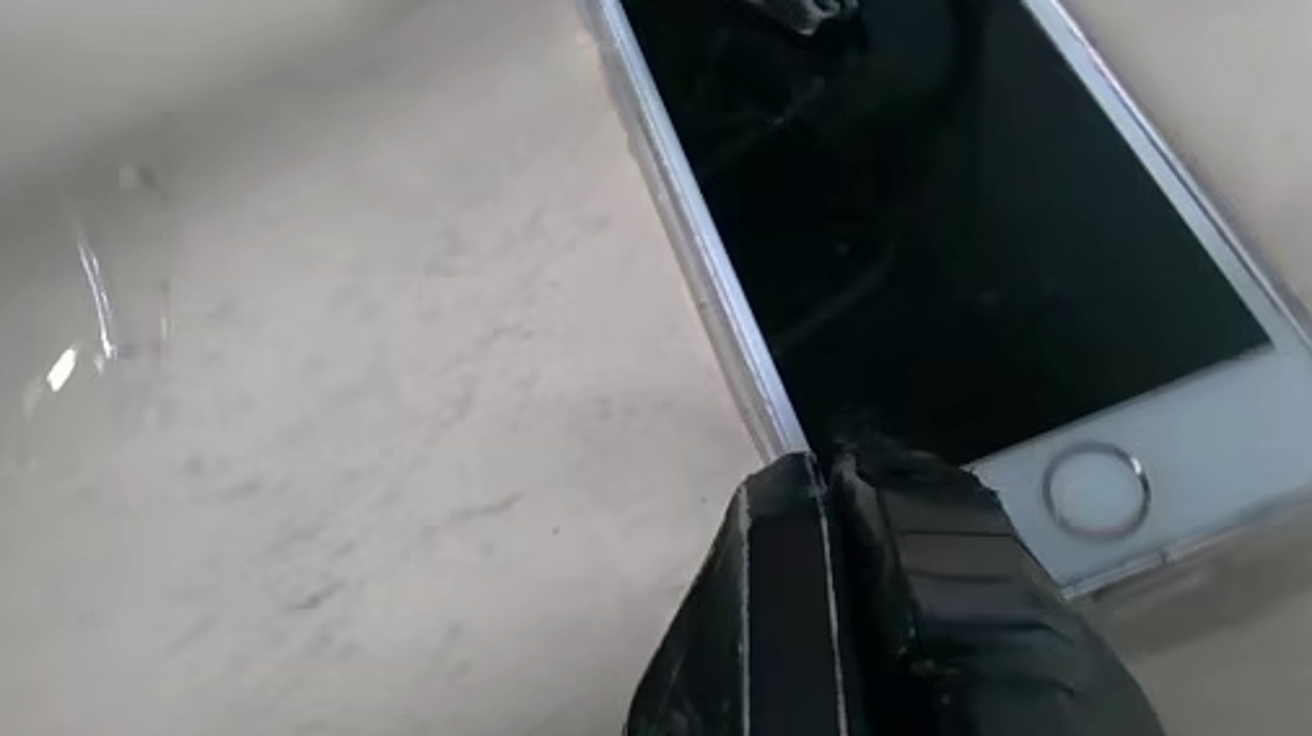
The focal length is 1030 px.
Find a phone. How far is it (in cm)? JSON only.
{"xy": [1038, 299], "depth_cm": 11.6}
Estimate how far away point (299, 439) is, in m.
0.13
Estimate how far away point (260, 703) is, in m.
0.12
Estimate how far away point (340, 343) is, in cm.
13.7
